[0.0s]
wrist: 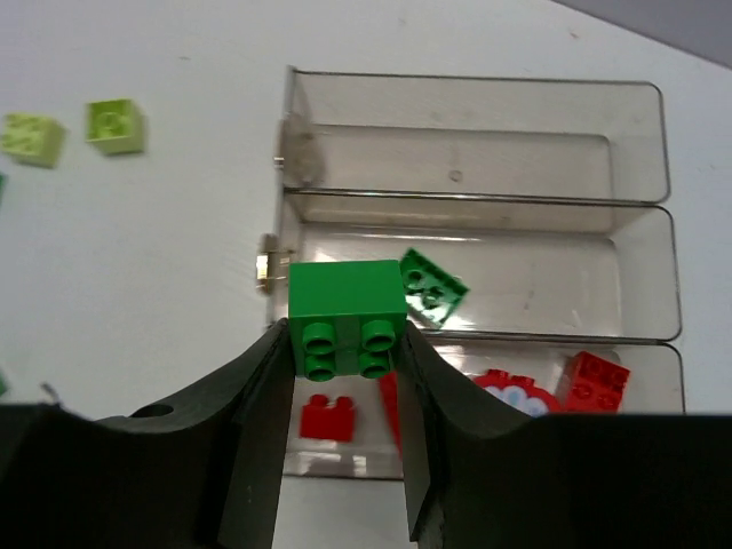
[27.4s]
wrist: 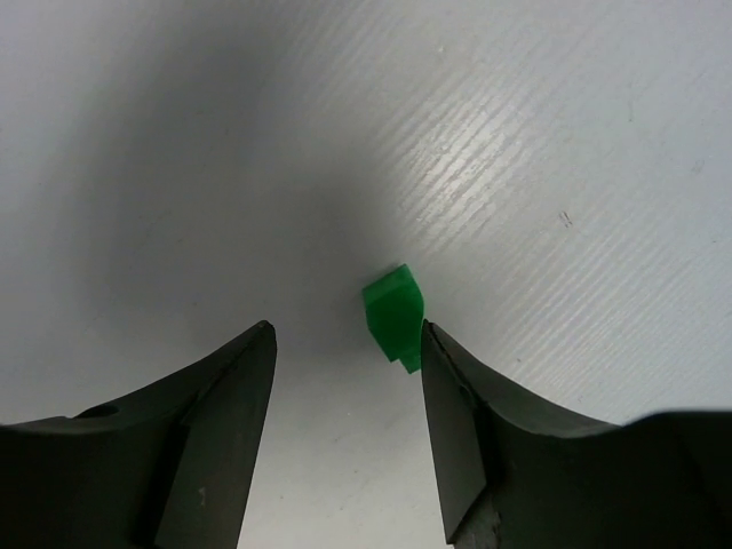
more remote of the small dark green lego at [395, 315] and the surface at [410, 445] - The surface at [410, 445].
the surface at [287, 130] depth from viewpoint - 14.6 centimetres.
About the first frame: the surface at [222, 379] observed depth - 9.4 centimetres.
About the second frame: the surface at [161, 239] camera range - 15.6 centimetres.
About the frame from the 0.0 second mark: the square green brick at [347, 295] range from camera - 13.0 centimetres.
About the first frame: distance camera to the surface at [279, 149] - 26.4 centimetres.
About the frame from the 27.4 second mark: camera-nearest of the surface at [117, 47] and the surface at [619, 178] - The surface at [117, 47].
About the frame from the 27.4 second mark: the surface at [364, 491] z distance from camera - 19.6 centimetres.
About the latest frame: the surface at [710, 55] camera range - 14.5 centimetres.
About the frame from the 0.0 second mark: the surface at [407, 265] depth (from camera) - 29.0 centimetres.
